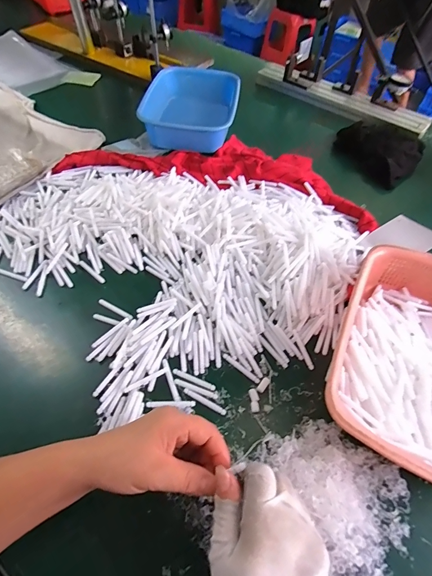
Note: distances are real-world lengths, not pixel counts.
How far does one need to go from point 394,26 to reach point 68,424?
92.18 inches

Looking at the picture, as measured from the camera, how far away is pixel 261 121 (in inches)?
39.52

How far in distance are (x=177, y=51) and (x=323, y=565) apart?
4.217 feet

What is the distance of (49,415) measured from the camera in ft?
1.33

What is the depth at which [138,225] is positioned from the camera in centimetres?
57.2

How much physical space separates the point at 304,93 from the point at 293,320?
708mm

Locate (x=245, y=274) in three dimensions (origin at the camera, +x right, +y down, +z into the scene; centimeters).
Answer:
(4.7, -2.2, 53.0)

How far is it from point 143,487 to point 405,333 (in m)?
0.38

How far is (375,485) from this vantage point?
370 mm

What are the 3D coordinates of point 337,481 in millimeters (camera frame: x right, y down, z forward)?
(126, 200, 353)

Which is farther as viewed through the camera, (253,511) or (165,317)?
(165,317)

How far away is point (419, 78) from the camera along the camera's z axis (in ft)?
6.64

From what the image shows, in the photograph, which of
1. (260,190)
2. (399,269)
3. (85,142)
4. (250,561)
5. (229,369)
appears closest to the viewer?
(250,561)

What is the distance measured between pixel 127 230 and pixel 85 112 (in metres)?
0.67

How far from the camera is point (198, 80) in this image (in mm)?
836

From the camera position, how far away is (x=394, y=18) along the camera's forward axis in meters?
1.71

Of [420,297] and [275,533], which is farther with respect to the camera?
[420,297]

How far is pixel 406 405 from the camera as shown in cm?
38.7

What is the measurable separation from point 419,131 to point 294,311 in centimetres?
62.4

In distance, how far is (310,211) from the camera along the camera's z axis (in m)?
0.61

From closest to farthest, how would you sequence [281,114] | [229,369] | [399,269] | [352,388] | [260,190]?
[352,388] → [229,369] → [399,269] → [260,190] → [281,114]

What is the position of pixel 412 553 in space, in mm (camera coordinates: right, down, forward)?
(196, 264, 341)

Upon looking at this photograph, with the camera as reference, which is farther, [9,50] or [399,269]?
[9,50]
